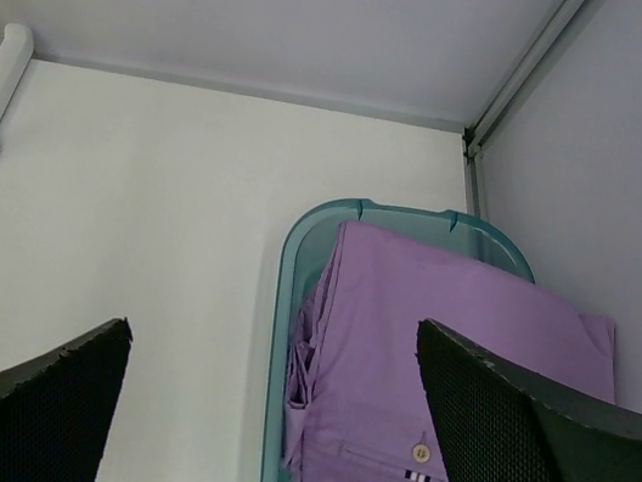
**For alignment with the cloth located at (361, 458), is a rightward move of the end effector required?**
Yes.

**Along the gripper's pointing direction, would the cloth lie beyond a 3 cm advance?**
Yes.

